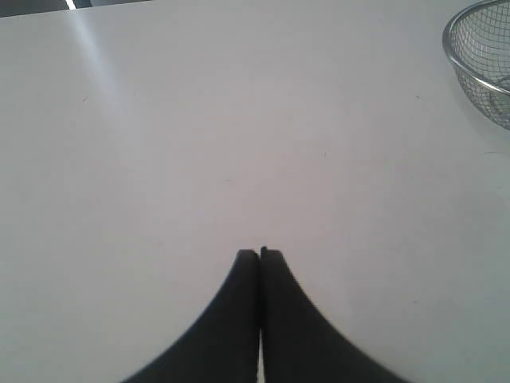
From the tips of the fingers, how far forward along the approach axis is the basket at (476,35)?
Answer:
~0.306 m
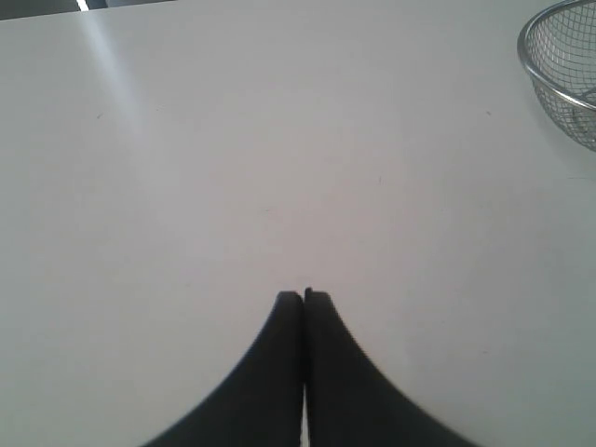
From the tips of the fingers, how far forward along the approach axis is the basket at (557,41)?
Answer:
~0.305 m
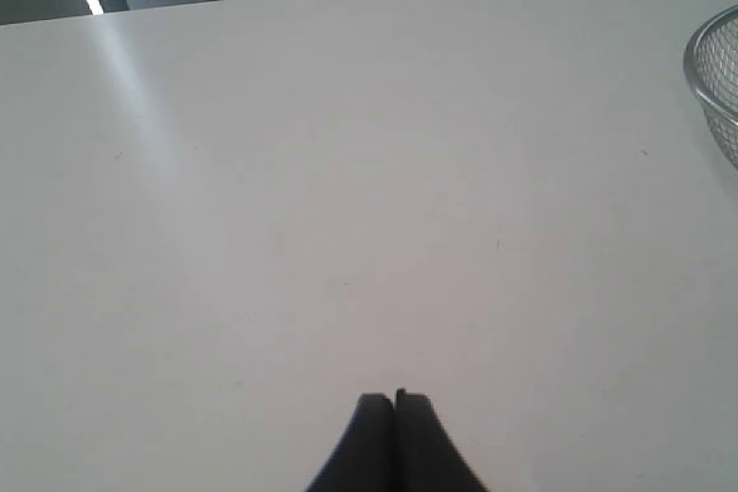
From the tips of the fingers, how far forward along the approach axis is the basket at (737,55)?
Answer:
~0.306 m
